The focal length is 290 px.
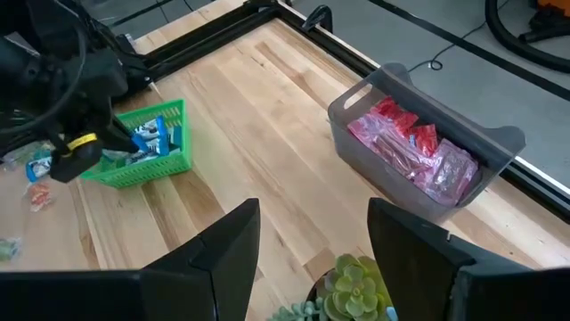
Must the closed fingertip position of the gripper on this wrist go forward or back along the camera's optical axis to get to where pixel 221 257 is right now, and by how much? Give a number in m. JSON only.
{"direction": "back", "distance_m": 0.045}

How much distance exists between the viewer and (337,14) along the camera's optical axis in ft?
6.93

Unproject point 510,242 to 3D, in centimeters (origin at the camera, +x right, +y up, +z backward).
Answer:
(25.3, -9.4, -32.9)

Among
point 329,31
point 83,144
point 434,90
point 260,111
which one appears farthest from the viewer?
point 434,90

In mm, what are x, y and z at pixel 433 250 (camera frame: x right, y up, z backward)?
(33, -21, -66)

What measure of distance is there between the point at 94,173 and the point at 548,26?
2302 mm

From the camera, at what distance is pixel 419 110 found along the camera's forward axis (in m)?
0.42

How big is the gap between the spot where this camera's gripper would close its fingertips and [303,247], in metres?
0.27

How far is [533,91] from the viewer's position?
149.5 cm

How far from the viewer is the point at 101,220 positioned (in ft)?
1.38

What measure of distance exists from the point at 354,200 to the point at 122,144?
0.32m

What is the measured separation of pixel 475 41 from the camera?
176.3 cm

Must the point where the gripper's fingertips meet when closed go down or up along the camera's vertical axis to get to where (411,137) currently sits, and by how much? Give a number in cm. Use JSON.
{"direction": "up", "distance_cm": 4.9}

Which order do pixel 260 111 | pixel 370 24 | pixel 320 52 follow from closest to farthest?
pixel 260 111
pixel 320 52
pixel 370 24

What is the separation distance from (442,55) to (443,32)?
23.8 centimetres

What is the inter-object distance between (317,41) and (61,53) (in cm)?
43.3

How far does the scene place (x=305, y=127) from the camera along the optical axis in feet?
1.52

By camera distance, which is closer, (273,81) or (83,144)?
(83,144)

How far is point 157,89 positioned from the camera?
56.7 centimetres

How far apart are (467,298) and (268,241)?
0.33 meters

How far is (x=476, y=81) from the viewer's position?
1.59 metres

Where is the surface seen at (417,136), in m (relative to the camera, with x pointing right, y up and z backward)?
(0.172, 0.032, -0.392)

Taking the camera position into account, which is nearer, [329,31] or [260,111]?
[260,111]

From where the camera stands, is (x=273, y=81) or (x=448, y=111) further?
(x=273, y=81)

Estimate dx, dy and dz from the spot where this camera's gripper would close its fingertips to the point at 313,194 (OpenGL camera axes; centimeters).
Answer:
(2.2, -2.9, -28.8)

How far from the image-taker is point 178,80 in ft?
1.88

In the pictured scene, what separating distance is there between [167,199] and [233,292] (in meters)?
0.39
